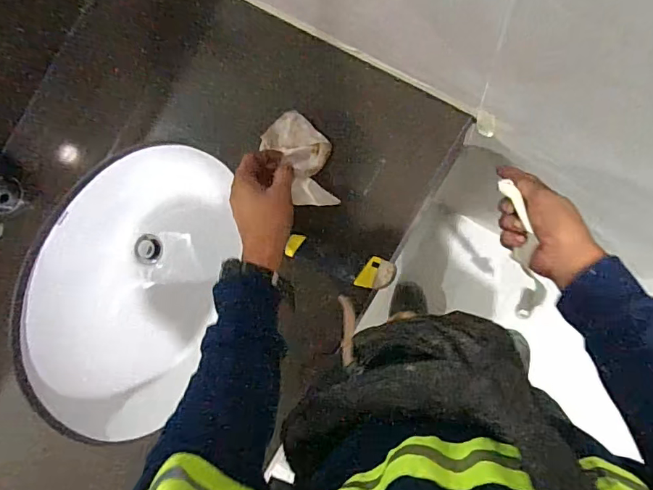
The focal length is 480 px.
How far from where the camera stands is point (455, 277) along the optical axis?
1.397 m

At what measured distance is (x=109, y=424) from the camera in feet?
2.554

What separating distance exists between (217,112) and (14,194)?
38.2 centimetres

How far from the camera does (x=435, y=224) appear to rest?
139.8cm

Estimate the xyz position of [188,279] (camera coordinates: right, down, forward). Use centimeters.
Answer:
(-24.8, 6.2, 88.2)

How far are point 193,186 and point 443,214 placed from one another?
30.40 inches

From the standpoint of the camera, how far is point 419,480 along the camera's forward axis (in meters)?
0.304

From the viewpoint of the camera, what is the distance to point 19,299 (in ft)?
2.427

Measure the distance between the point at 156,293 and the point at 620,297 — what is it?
74.1 cm

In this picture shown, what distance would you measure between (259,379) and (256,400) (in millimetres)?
20

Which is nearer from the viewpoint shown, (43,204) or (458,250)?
(43,204)

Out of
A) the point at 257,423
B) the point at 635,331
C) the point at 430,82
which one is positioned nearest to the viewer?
the point at 635,331

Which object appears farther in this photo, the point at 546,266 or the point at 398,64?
the point at 398,64

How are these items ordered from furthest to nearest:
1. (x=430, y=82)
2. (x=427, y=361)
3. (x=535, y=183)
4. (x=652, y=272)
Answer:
1. (x=652, y=272)
2. (x=430, y=82)
3. (x=535, y=183)
4. (x=427, y=361)

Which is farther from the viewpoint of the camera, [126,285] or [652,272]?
[126,285]

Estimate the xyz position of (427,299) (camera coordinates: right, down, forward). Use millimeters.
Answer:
(306, 162, 1430)

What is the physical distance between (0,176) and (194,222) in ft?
0.962

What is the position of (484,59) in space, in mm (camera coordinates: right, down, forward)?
(154, -180, 461)

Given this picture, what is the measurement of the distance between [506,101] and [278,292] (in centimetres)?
32.4

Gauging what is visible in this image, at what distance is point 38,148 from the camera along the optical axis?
0.766 metres

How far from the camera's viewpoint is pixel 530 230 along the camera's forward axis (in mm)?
510

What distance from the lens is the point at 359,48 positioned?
60.0 cm

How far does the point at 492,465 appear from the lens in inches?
11.69
